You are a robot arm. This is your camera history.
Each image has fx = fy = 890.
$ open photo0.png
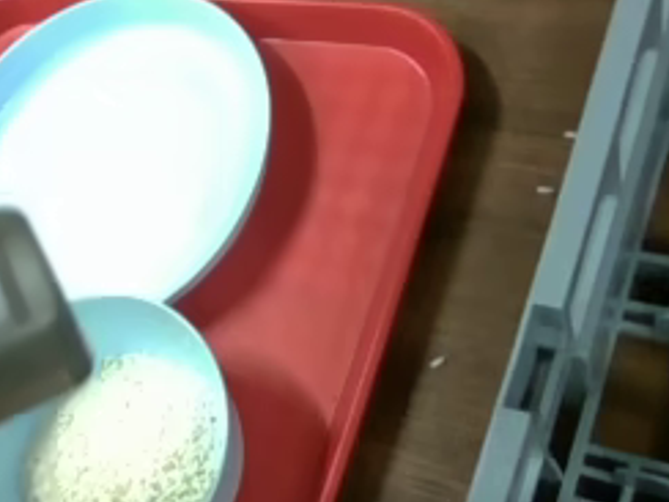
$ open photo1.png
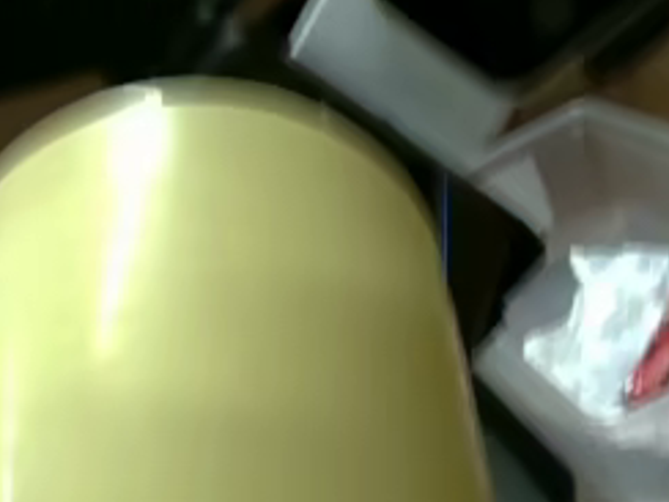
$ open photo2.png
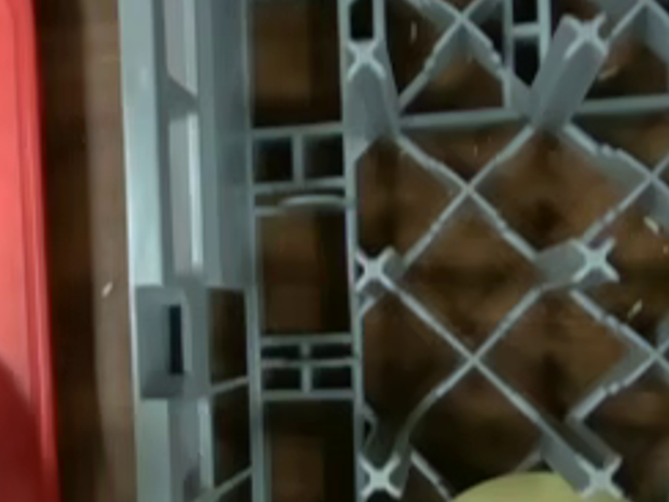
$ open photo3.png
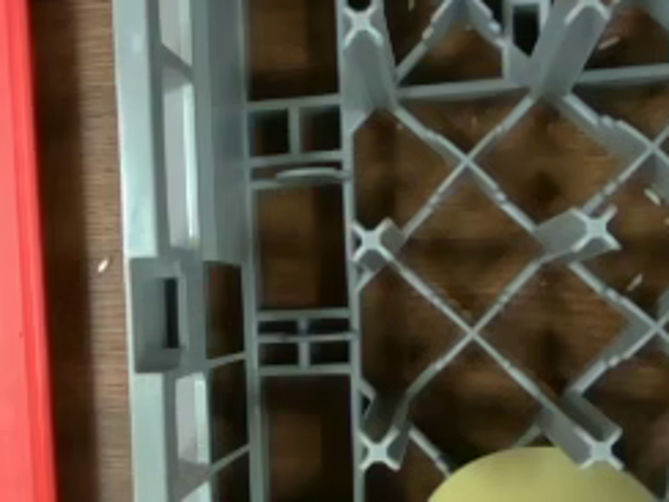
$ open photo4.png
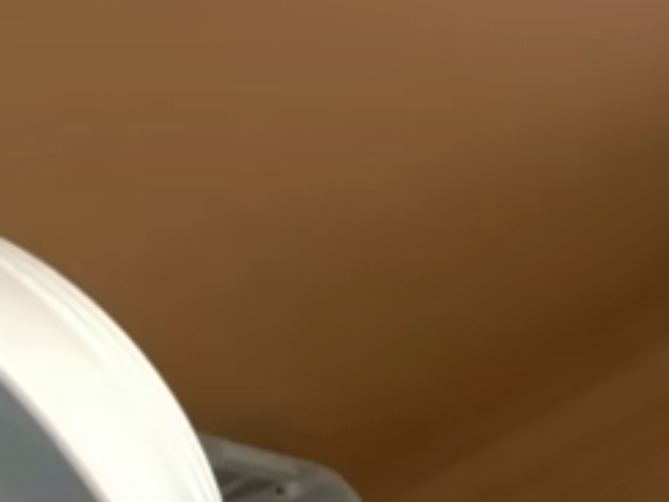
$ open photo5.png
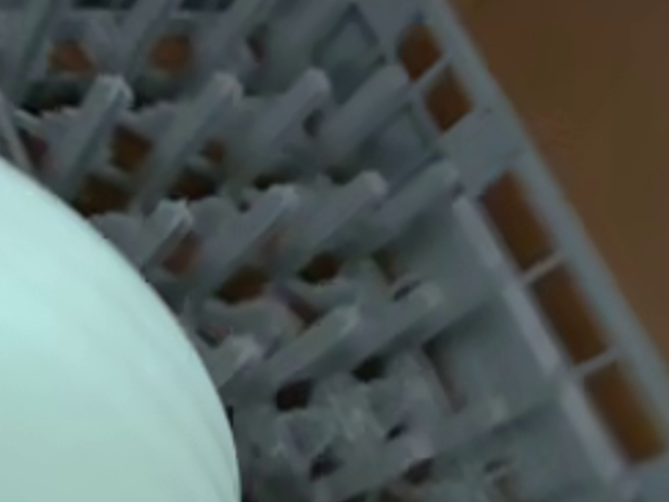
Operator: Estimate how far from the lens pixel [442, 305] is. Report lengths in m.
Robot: 0.467
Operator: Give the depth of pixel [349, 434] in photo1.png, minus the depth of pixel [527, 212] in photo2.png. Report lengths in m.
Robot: -0.226
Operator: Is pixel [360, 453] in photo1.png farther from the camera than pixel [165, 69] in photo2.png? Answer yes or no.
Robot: no
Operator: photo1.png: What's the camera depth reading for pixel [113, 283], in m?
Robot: 0.089
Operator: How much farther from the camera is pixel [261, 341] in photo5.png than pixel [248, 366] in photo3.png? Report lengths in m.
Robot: 0.084
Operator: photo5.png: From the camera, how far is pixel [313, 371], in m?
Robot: 0.407
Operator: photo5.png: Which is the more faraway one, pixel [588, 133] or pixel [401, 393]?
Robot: pixel [588, 133]
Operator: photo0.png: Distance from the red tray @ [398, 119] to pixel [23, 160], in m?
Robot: 0.195
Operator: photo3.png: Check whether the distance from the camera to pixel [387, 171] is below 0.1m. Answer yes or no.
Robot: no
